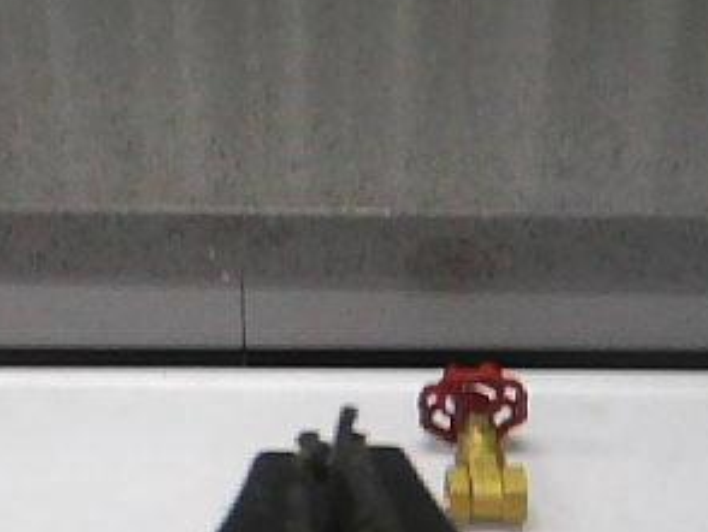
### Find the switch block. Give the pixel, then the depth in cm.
I can't see the switch block here.

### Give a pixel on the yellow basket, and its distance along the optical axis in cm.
No yellow basket in view, so I can't say.

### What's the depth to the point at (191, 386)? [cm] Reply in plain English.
Somewhere near 62.5 centimetres.

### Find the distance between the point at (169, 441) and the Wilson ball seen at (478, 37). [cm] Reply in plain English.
No Wilson ball in view, so I can't say.

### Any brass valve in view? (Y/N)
Y

